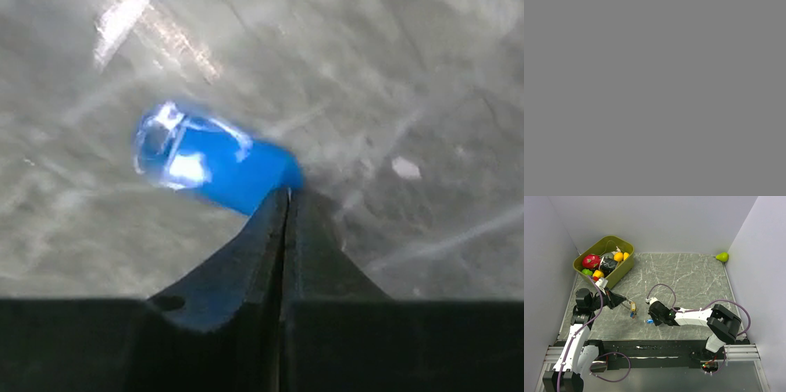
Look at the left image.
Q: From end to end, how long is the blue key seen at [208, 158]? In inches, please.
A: around 1.9 in
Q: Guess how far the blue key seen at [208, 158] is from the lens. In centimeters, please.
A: around 15.2 cm
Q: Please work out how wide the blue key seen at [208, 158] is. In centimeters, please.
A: around 2.1 cm
